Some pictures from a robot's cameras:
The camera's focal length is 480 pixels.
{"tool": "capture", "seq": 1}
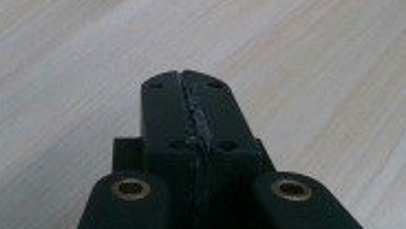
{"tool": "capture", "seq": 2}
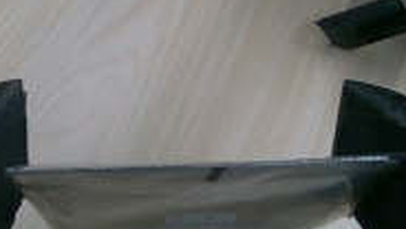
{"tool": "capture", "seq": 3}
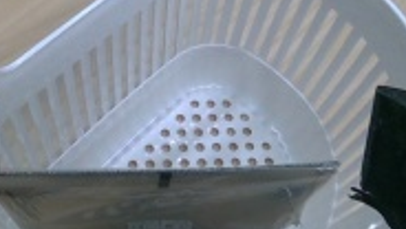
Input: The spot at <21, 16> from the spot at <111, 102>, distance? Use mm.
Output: Estimated: 107 millimetres.
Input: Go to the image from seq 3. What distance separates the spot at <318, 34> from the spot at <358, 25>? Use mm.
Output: About 22 millimetres apart.
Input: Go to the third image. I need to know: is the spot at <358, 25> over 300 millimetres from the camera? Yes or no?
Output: No
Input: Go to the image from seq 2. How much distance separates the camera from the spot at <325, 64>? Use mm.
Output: 263 millimetres or so.
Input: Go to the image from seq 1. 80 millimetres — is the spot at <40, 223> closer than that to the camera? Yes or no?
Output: No
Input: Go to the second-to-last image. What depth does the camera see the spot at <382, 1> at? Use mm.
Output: 237 millimetres or so.
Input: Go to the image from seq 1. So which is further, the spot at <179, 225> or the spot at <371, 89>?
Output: The spot at <371, 89>, it's more distant.
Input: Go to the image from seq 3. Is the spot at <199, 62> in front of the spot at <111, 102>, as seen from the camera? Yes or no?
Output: No
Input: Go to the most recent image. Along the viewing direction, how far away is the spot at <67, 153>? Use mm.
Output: 202 millimetres from the camera.
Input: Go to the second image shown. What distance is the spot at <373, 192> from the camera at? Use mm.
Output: I'd say 91 millimetres.
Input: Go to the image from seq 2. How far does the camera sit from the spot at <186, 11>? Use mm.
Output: Approximately 264 millimetres.
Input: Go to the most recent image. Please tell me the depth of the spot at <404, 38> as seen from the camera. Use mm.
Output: 169 millimetres or so.
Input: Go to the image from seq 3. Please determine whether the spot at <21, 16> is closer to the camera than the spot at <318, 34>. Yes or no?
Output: No
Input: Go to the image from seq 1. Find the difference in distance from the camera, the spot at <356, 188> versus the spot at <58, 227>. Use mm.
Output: Approximately 30 millimetres.
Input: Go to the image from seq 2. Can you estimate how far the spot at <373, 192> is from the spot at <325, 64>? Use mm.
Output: It comes to 180 millimetres.
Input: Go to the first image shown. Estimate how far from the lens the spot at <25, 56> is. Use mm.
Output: The depth is 154 millimetres.
